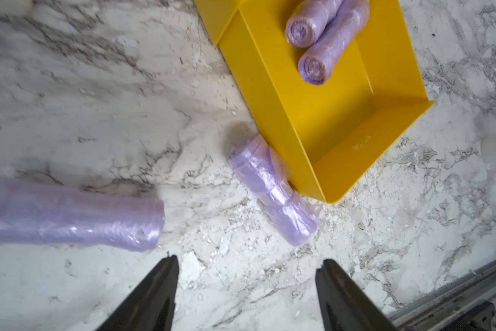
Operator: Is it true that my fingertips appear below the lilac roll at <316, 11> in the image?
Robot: Yes.
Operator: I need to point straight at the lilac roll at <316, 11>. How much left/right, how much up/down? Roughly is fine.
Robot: To line the gripper up with the lilac roll at <316, 11>, it should move 3 in to the right and 4 in up.
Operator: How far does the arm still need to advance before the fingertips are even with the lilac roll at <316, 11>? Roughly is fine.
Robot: Projected onto the approach axis, the distance from the fingertips to the lilac roll at <316, 11> comes to 7 in.
